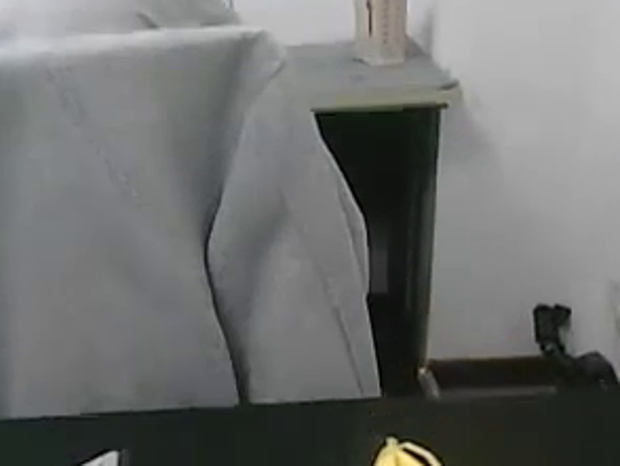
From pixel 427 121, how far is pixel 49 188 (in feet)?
5.700

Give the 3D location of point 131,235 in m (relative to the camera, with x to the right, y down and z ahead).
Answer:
(-0.129, 0.001, 0.692)

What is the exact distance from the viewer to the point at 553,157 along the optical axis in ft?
6.982

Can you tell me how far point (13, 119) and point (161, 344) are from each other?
197 millimetres

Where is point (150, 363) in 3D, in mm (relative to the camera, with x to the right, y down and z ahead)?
(-119, 98, 711)

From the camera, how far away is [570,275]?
2138 mm

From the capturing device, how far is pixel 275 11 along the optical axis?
248.4 centimetres

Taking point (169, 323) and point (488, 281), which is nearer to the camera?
point (169, 323)

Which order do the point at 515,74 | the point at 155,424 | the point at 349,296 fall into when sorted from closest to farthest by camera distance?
the point at 155,424
the point at 349,296
the point at 515,74

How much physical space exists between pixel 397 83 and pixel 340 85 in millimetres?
126

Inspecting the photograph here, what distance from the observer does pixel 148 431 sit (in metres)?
0.627

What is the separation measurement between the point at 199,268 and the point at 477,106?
1.636 metres

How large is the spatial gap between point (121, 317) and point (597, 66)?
1.483 m

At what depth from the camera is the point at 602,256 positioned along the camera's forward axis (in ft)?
6.573

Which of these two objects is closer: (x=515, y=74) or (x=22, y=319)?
(x=22, y=319)

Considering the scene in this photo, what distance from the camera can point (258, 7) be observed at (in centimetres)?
247.8

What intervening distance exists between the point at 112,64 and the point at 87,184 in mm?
86

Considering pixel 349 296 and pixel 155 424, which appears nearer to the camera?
pixel 155 424

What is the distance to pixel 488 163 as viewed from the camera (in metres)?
2.253

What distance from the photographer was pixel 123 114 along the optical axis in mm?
673

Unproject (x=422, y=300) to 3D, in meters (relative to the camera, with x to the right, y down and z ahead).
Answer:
(0.271, 0.165, 2.380)

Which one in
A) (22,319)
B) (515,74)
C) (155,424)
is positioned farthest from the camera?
(515,74)

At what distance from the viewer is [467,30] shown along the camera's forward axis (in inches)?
89.63
